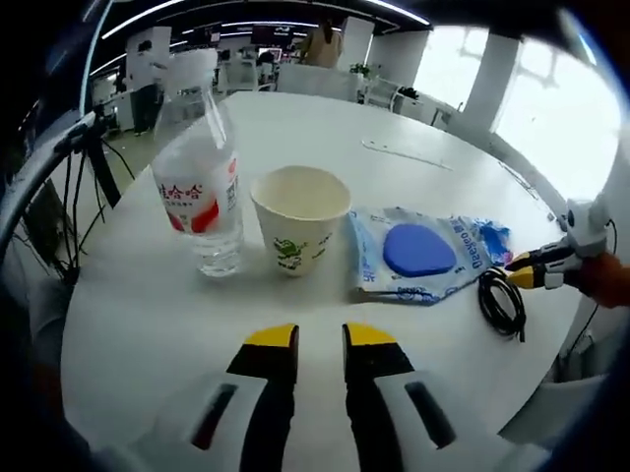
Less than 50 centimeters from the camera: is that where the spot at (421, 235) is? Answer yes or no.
yes
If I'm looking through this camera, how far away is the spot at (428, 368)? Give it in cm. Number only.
14.4
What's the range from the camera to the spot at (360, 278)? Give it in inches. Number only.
7.1
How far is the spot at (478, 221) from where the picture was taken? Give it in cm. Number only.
29.7
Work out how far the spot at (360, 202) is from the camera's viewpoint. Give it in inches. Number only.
11.4
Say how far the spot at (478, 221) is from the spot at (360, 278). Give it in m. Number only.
0.283
